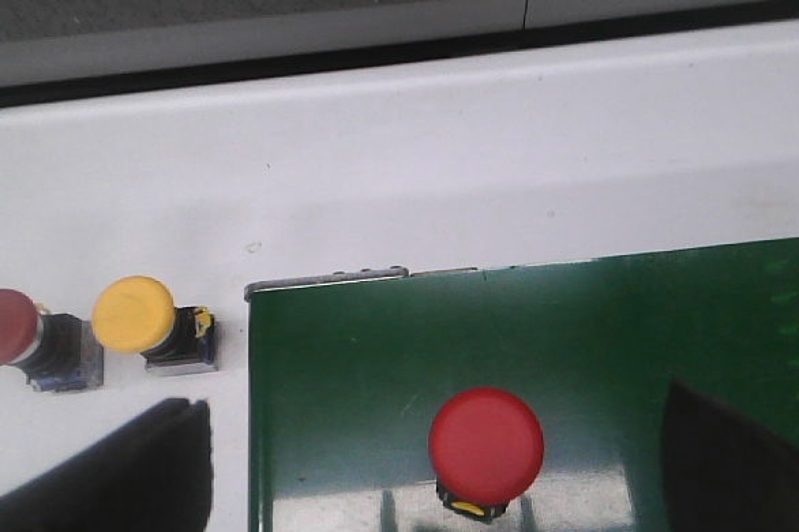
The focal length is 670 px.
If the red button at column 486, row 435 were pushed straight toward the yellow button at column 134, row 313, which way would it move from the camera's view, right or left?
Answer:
Left
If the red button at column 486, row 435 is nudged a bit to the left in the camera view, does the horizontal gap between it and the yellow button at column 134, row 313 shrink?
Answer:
Yes
